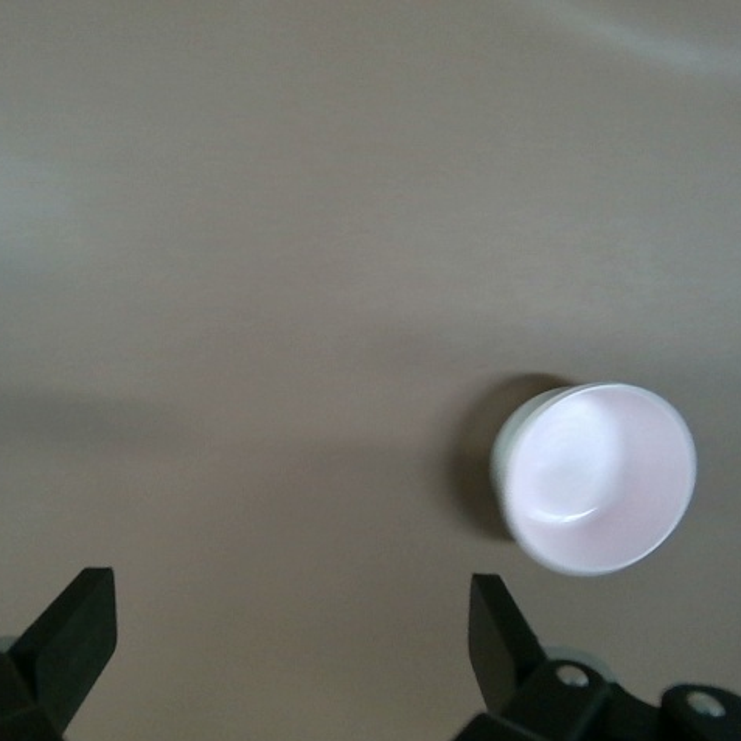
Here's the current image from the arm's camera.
### How far would the fingers have to move in a straight line to touch the white bowl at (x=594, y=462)? No need to be exact. Say it as you would aloud.
twenty-nine centimetres

